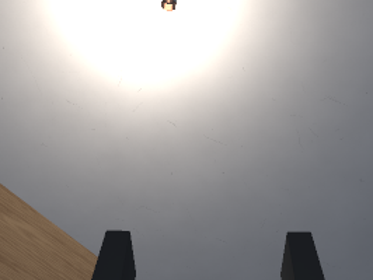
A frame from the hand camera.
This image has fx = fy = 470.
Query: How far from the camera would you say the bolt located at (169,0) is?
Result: 33.9 centimetres.
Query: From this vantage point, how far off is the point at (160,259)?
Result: 51.3 centimetres.
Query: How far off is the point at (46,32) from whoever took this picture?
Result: 36.8 centimetres.
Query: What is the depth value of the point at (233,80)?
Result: 38.2 centimetres.
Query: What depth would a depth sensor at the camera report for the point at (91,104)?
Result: 40.3 centimetres.
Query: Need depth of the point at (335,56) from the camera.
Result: 36.4 centimetres.
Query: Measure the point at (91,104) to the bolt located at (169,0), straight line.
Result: 11.6 centimetres.
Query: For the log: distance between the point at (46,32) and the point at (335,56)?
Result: 22.3 centimetres.
